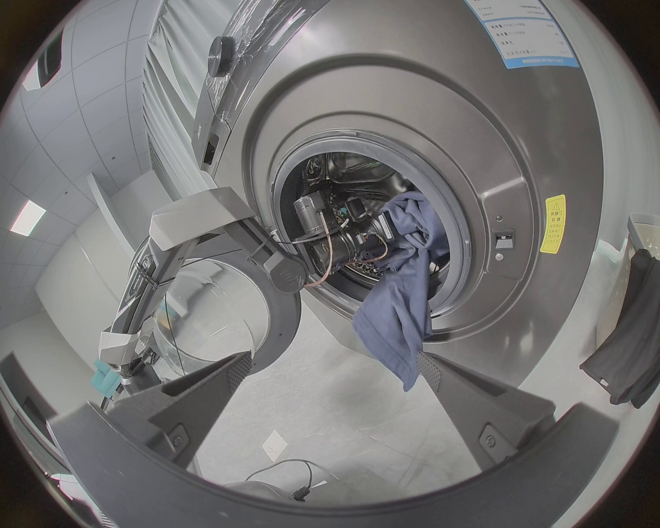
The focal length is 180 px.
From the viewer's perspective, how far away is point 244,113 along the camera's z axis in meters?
0.18

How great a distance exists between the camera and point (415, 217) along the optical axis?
25.1cm

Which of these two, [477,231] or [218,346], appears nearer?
[477,231]

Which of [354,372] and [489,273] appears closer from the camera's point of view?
[489,273]

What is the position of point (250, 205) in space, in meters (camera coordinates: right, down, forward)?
(-0.164, -0.119, 0.338)

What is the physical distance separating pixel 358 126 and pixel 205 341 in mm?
539

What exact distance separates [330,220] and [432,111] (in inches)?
7.29

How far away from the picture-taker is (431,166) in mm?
129

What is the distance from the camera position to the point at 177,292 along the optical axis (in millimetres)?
323

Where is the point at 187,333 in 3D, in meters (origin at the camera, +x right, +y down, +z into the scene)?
(-0.361, 0.178, 0.358)

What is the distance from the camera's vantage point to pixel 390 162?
0.14 m

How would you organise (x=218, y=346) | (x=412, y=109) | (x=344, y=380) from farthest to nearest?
1. (x=344, y=380)
2. (x=218, y=346)
3. (x=412, y=109)

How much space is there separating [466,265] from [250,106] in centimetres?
31.4

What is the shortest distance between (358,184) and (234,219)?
39.9 cm

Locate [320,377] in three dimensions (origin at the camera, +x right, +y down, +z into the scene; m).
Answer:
(-0.038, 0.428, 0.599)

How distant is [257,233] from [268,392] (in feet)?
2.39

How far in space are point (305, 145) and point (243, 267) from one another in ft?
0.91

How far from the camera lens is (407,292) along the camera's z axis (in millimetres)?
262

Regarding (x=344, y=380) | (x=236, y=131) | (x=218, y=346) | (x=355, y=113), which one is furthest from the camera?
(x=344, y=380)

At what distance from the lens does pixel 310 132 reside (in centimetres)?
17.2

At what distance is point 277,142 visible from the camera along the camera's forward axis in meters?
0.20

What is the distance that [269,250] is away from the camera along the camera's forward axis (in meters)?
0.25
